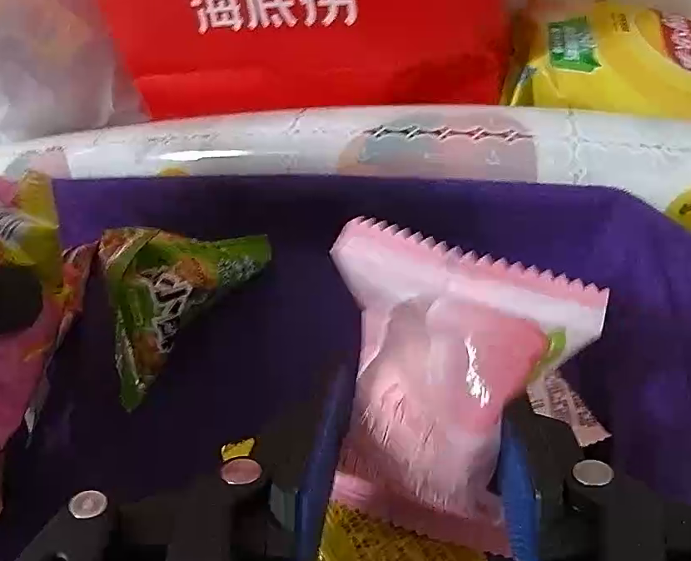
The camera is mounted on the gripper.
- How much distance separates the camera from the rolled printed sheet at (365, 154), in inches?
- Maybe 8.3 in.
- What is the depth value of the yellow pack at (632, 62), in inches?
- Looks like 8.5 in.
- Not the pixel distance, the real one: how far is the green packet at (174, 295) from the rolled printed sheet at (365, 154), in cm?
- My estimate is 9.7 cm.
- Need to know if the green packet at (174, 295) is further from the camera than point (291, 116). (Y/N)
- N
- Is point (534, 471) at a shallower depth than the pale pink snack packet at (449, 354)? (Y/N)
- Y
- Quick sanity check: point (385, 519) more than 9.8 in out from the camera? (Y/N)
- N
